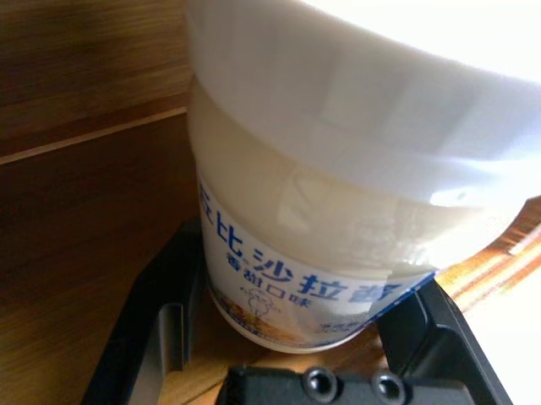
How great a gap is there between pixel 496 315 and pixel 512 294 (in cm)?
1.1

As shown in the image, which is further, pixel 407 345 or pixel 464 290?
pixel 464 290

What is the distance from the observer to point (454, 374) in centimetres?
6.9

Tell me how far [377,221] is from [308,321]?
31 mm

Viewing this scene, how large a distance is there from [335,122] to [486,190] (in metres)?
0.02

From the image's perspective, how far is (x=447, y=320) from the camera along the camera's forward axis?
0.231 feet

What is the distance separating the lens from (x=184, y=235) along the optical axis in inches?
3.23

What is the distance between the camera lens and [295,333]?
0.07 meters

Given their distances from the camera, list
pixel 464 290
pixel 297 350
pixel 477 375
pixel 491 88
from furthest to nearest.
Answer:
pixel 464 290 → pixel 297 350 → pixel 477 375 → pixel 491 88

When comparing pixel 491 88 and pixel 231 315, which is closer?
pixel 491 88

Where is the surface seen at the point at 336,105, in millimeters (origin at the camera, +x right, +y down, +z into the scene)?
(8, -12, 41)

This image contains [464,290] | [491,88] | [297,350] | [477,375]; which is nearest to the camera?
[491,88]

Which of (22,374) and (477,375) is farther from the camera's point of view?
(22,374)

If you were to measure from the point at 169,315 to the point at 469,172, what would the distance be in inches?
2.37

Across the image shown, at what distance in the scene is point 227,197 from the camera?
0.183 feet

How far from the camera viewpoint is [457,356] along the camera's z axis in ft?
0.23

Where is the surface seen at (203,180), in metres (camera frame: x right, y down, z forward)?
(-0.012, -0.004, 0.060)

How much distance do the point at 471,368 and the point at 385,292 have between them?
0.085 feet

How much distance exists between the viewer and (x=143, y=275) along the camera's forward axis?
2.87 inches

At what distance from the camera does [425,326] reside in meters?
0.07

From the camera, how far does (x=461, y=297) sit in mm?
109

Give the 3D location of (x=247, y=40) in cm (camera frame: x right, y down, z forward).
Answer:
(-0.3, -2.1, 4.2)

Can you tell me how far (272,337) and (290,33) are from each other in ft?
0.22
